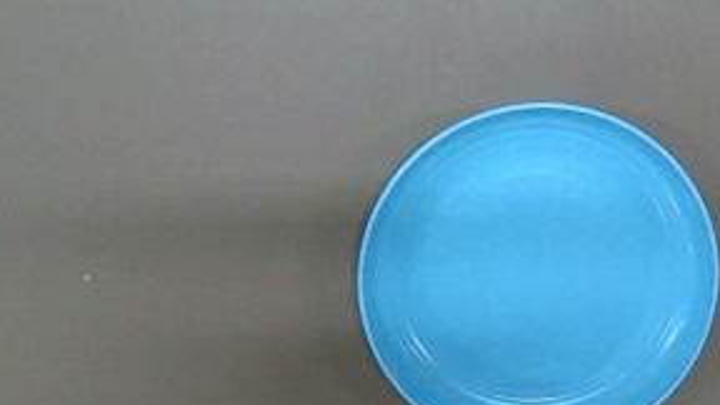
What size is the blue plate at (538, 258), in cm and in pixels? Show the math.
Physical size ≈ 19.5 cm
Opposite edges: (413, 402), (664, 151)
Size in pixels = √((664 - 413)² + (402 - 151)²) = 355 px
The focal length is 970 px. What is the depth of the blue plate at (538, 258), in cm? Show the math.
Depth = focal length × physical size / size in pixels = 970 × 19.5 / 355 = 53.3 cm
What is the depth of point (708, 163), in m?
0.54
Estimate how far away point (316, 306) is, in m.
0.55
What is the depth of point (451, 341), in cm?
54.7
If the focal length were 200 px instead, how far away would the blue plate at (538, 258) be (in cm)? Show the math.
Depth = focal length × physical size / size in pixels = 200 × 19.5 / 355 = 11.0 cm
